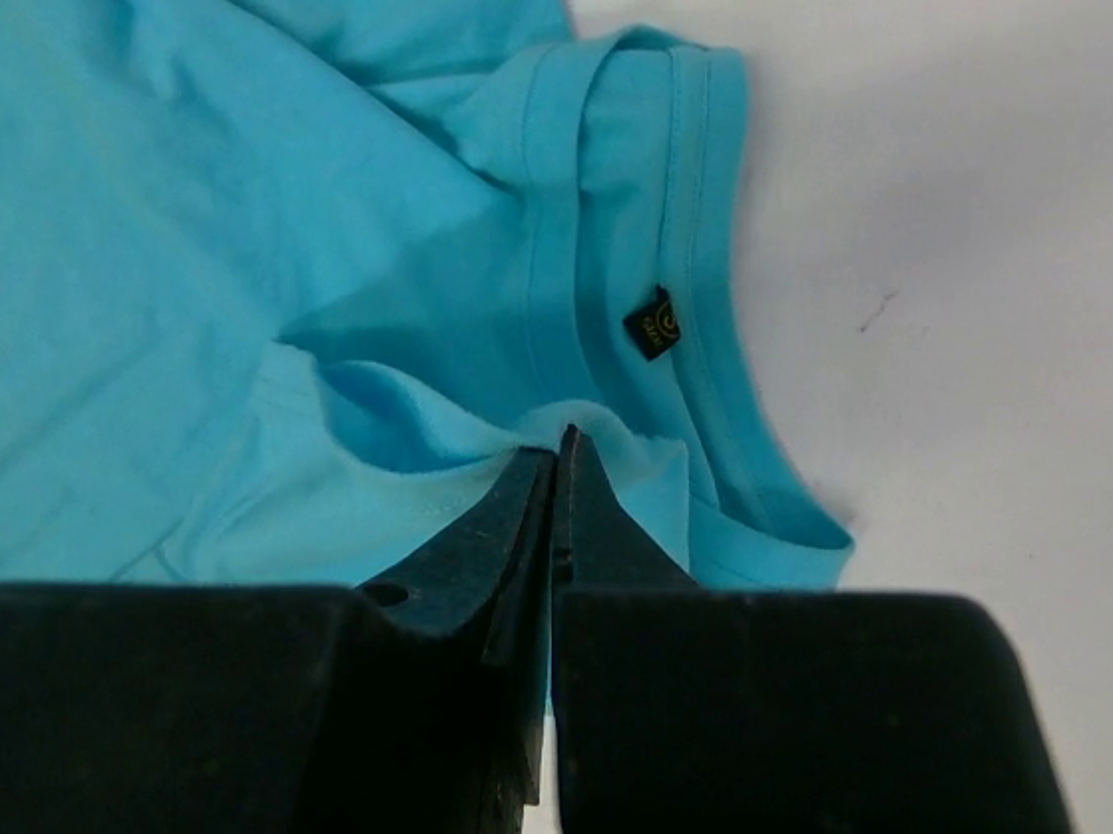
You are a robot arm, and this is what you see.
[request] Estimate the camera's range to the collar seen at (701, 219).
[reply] 23.5cm.
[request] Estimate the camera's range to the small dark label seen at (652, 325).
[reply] 24.5cm.
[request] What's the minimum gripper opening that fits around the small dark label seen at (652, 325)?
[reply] 1.6cm.
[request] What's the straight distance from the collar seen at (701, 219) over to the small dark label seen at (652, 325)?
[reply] 3.6cm.
